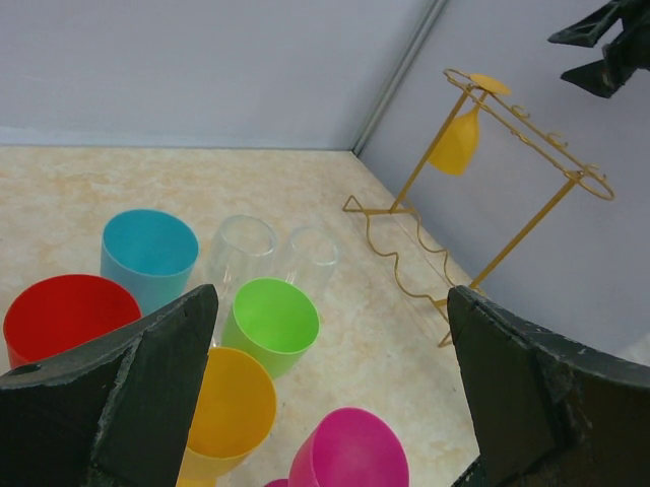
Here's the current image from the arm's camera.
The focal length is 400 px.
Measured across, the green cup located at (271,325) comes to 82 mm.
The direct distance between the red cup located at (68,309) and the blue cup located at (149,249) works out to 108 mm.
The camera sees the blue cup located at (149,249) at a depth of 404 mm.
